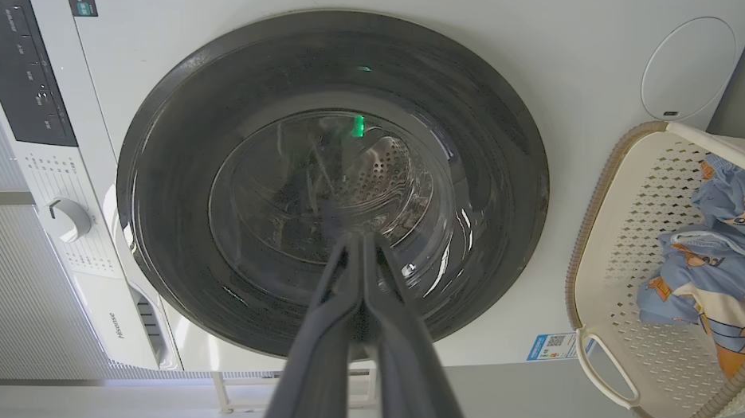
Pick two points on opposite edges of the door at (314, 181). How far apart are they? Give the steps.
Physical size ≈ 42.6 cm
Edges: (120, 205), (545, 154)
Size in the image = sqrt((545 - 120)^2 + (205 - 154)^2) = 428 px
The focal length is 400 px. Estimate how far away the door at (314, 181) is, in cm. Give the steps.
Depth = focal length * physical size / size in the image = 400 * 42.6 / 428 = 39.8 cm
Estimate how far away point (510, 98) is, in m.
0.354
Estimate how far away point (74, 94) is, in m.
0.377
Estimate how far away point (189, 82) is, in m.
0.331
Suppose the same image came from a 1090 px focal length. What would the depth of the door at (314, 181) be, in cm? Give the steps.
Depth = focal length * physical size / size in the image = 1090 * 42.6 / 428 = 108.5 cm
